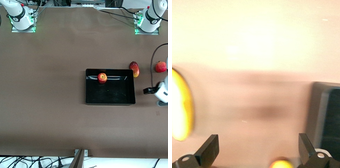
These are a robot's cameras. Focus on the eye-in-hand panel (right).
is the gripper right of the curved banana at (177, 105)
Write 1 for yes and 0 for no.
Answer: 1
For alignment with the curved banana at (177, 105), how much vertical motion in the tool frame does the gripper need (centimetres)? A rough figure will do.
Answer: up by 1 cm
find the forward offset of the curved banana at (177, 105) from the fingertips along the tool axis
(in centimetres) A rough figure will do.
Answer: about 13 cm
